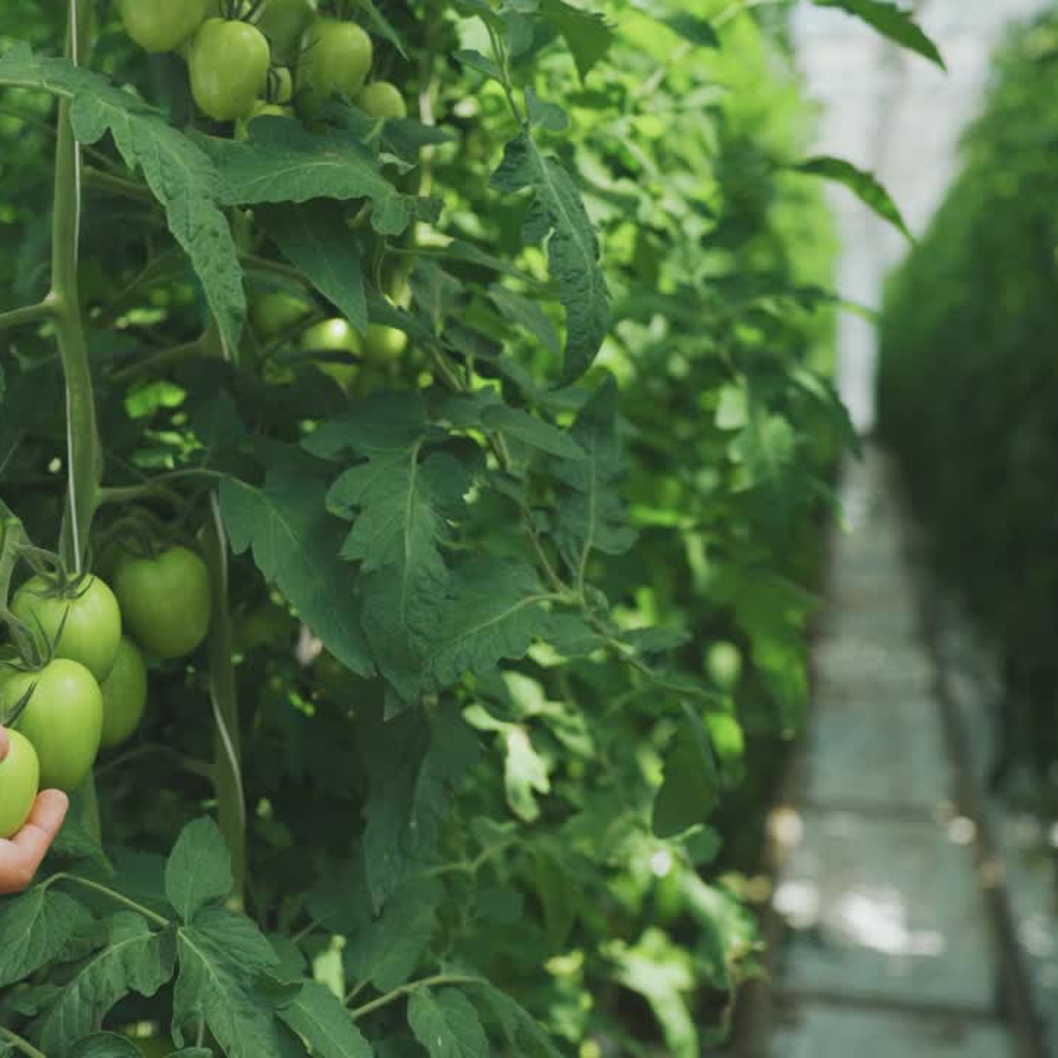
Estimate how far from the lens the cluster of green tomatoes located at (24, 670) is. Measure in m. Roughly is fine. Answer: It's roughly 1.09 meters from the lens.
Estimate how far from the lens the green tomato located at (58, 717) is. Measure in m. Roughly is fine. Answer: It's roughly 1.08 meters from the lens.
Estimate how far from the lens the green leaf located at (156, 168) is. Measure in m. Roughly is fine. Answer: It's roughly 1.04 meters from the lens.
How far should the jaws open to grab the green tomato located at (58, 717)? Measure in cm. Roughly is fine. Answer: Looks like 4 centimeters.
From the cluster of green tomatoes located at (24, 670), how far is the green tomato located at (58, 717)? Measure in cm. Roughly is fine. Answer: Close to 3 centimeters.
